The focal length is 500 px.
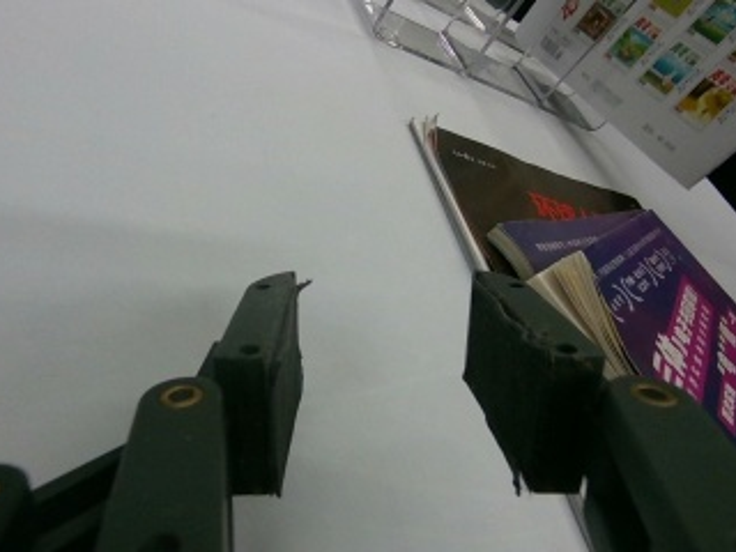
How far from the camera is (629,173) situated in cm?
43.1

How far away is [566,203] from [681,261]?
0.075m

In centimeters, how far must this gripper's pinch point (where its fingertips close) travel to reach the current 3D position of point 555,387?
4.7

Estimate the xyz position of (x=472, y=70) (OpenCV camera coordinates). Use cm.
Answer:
(7.4, -14.6, 35.7)

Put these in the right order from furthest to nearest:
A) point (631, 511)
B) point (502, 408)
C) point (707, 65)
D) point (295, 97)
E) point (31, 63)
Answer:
point (707, 65)
point (295, 97)
point (31, 63)
point (502, 408)
point (631, 511)

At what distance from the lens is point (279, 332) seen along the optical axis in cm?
7.9

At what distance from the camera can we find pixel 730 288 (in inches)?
15.29

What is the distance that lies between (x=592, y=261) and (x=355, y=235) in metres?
0.119

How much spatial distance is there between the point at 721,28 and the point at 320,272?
13.10 inches

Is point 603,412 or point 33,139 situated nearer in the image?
point 603,412

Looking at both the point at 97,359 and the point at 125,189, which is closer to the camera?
the point at 97,359

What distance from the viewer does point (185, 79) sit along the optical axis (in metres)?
0.185

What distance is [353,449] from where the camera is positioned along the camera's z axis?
0.131 m

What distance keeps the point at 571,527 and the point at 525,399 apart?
103mm

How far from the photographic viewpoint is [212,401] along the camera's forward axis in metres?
0.064

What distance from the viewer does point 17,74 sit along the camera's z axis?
14.2 centimetres

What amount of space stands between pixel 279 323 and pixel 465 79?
0.321 m

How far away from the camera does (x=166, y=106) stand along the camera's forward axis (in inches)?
6.68

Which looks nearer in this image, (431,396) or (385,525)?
(385,525)

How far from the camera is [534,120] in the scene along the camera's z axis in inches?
15.00

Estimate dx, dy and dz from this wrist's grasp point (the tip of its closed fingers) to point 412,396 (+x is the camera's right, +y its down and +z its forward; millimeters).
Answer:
(9, 29, 39)

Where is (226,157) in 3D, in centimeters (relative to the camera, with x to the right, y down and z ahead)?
(-4.9, -4.1, 17.1)

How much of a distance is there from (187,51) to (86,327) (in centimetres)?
13.3

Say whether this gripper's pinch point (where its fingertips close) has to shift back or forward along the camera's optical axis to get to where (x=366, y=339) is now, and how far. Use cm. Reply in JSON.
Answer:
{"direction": "forward", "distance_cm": 4.3}

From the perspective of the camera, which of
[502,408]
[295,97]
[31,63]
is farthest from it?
[295,97]

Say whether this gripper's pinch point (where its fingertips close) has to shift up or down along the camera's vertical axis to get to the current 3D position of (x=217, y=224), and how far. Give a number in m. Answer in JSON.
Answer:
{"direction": "up", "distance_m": 0.023}

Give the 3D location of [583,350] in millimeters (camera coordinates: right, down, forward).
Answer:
(31, 11, 74)
